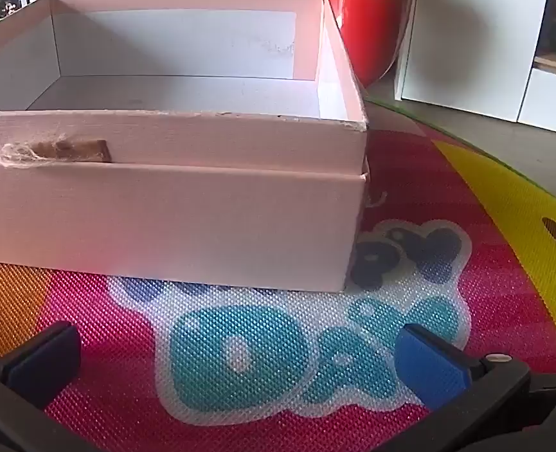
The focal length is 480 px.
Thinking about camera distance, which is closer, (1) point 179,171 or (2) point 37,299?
(1) point 179,171

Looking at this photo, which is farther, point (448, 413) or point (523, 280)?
point (523, 280)

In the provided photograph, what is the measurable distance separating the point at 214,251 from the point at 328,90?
12.0 cm

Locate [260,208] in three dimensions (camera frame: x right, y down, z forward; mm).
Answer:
(-5, -5, 150)

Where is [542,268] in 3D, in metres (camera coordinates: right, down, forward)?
(0.120, 0.019, 0.193)

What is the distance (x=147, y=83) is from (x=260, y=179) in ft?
0.668

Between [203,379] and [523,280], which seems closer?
[203,379]

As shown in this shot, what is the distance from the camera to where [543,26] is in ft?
4.573

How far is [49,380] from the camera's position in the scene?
10.2cm

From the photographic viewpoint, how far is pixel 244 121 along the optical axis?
0.134 m

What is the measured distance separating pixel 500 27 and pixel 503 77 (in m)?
0.172

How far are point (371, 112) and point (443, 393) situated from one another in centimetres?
22.8

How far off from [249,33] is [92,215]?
0.644 ft

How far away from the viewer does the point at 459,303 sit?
17.1 cm

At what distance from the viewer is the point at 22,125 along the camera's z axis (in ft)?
0.441

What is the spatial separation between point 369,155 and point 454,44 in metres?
1.391

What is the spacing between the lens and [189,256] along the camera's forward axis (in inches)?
6.45

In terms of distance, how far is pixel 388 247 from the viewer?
195 millimetres

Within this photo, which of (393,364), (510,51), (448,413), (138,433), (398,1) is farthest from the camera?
(510,51)

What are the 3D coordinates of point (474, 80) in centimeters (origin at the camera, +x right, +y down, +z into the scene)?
(66.8, -48.2, 146.4)

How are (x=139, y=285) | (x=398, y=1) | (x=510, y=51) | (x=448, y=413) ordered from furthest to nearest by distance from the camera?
(x=510, y=51) > (x=398, y=1) > (x=139, y=285) > (x=448, y=413)

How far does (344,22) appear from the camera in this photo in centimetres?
105.2

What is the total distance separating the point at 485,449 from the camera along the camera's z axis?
59 mm
